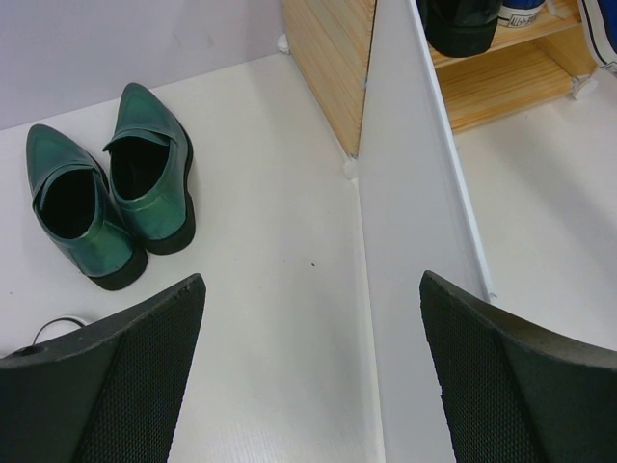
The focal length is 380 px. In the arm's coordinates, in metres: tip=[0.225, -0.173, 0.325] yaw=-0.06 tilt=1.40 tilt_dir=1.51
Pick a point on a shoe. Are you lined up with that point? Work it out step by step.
Shoe: at (73, 209)
Going straight down, the gripper lands at: (318, 390)
Gap right in the picture ≈ -0.304 m
Gap up in the picture ≈ 0.203 m
Picture right, in the arm's axes = (cos(yaw), sin(yaw)) = (cos(-0.06), sin(-0.06)) = (0.998, -0.060)
Picture up, in the arm's axes = (-sin(yaw), cos(yaw)) = (0.060, 0.998)
Move = gap right × picture right + gap up × picture up = -0.304 × (0.998, -0.060) + 0.203 × (0.060, 0.998) = (-0.291, 0.221) m
New position = tip + move = (0.225, -0.173) + (-0.291, 0.221) = (-0.066, 0.048) m
Distance to move = √((-0.291)² + 0.221²) = 0.365 m
Lined up (within 0.02 m)? 0.365 ≥ 0.02, so no
